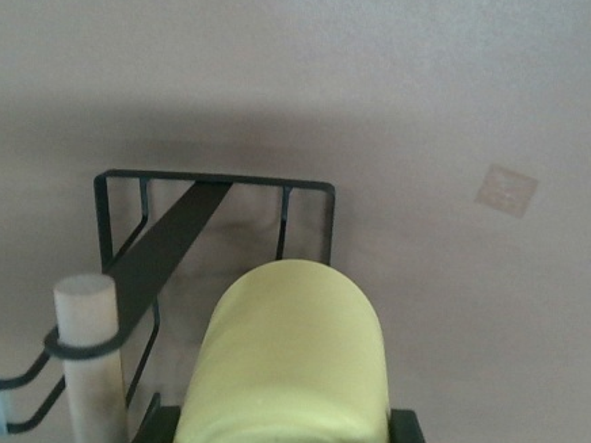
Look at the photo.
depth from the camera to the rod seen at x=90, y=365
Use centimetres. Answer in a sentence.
I'd say 12.1 cm.
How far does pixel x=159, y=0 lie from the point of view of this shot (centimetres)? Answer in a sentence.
That's 27.0 cm.
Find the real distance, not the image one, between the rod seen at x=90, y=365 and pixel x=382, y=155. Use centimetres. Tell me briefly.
Roughly 20.3 cm in a straight line.
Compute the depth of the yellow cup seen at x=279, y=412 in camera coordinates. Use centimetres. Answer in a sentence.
I'd estimate 12.5 cm.
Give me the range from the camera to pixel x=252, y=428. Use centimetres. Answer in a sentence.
Pixel x=252, y=428 sits about 12.4 cm away.
